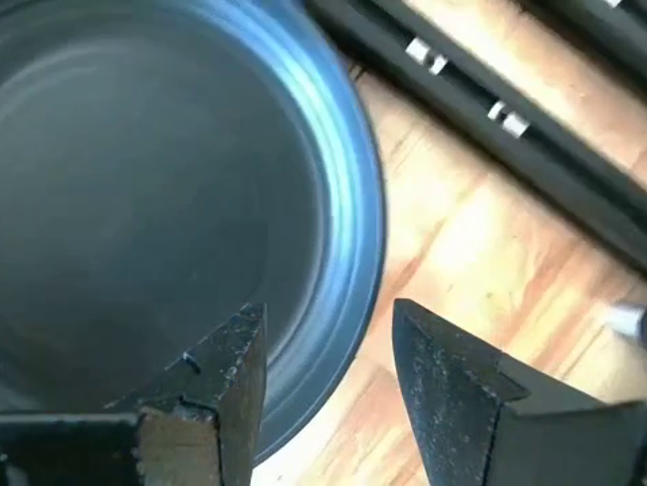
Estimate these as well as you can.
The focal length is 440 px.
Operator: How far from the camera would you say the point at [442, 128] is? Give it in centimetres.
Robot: 17.6cm
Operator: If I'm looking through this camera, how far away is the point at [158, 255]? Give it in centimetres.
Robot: 16.1cm
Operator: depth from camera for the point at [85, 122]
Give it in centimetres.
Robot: 15.8cm
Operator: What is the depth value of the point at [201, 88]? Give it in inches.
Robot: 6.3in
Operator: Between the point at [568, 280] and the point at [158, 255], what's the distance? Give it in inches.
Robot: 6.4in
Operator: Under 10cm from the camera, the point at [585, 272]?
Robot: no
